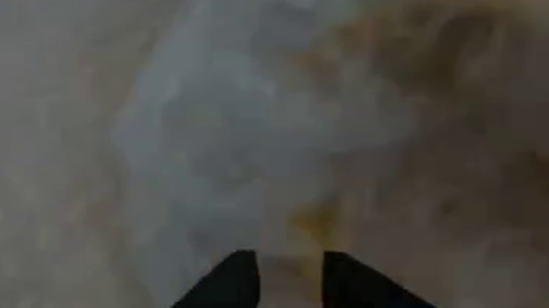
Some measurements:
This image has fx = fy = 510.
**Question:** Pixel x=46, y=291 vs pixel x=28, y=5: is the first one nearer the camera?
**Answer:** yep

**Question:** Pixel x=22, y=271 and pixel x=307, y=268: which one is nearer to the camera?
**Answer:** pixel x=22, y=271

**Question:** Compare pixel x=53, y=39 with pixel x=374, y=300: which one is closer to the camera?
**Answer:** pixel x=374, y=300

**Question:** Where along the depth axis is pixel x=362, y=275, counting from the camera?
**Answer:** 3.5 in

